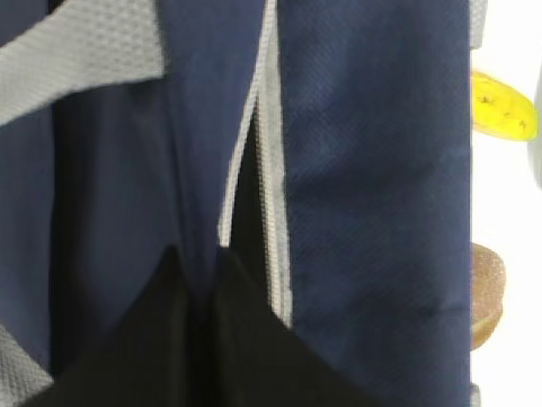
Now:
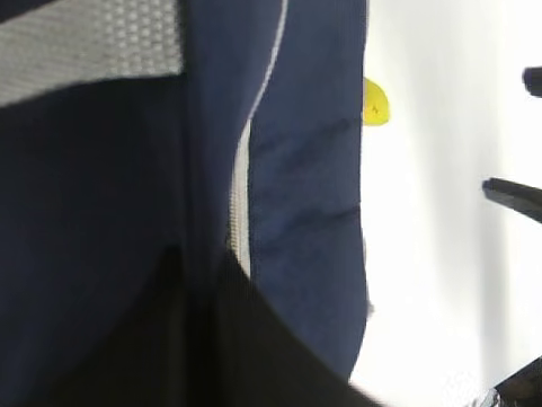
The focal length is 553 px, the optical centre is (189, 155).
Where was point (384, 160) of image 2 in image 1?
[525, 178]
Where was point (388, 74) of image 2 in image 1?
[534, 86]
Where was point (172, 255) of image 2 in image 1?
on the gripper
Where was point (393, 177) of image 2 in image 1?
[534, 197]
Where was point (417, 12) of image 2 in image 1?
out of view
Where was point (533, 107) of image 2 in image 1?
out of view
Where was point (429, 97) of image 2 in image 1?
out of view
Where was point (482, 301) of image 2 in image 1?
out of view
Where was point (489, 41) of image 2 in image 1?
out of view
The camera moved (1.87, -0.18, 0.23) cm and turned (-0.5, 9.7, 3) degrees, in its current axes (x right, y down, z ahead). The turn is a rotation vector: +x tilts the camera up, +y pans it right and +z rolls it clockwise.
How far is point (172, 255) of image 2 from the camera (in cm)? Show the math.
In image 1: it moves with the camera, so can't triangulate
Depth ≈ 11.2 cm
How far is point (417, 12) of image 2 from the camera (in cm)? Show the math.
In image 1: out of view, so can't triangulate
Depth ≈ 46.2 cm
